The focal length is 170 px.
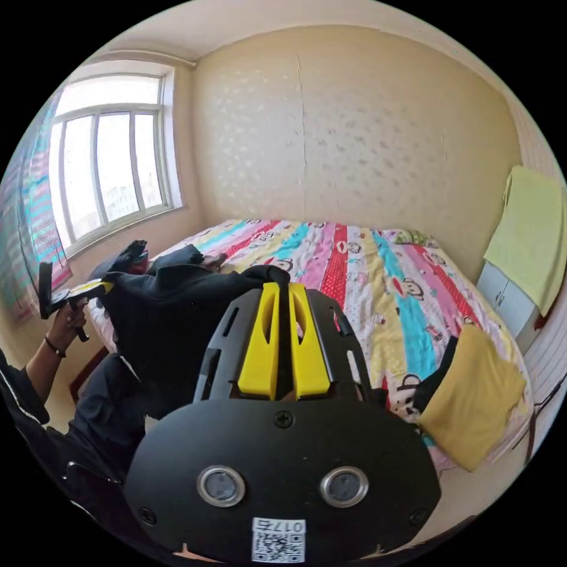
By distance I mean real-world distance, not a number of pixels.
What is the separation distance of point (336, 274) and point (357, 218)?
3.639 feet

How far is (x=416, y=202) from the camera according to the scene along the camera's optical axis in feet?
4.363

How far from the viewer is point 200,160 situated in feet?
5.777

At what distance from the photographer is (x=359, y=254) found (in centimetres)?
113.1

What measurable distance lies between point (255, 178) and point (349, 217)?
3.772ft

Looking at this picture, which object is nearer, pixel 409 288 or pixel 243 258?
pixel 409 288

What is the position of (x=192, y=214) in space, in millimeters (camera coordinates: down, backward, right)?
(-933, -1995, -1227)

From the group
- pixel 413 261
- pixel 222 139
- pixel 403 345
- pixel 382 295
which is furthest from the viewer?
pixel 222 139

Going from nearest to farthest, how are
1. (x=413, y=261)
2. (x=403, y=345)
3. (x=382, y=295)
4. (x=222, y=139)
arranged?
(x=403, y=345) < (x=382, y=295) < (x=413, y=261) < (x=222, y=139)

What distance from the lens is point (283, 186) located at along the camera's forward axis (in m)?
1.711

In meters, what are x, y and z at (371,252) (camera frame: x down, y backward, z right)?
(-0.233, -1.160, 0.654)

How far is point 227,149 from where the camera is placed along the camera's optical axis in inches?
63.48

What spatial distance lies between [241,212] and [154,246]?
1.129m

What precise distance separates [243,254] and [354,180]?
1347 millimetres

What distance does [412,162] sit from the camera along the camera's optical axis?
114.0cm

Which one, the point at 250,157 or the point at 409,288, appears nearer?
the point at 409,288

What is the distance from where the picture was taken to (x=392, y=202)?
142.9 cm

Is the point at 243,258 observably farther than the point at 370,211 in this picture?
No

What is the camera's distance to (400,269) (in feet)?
3.084

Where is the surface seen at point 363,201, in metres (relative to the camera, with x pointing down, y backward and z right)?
(-0.856, -1.535, 0.832)

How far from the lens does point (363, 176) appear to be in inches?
55.01

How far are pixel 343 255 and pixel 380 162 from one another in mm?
1145

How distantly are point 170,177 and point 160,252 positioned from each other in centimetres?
99.7
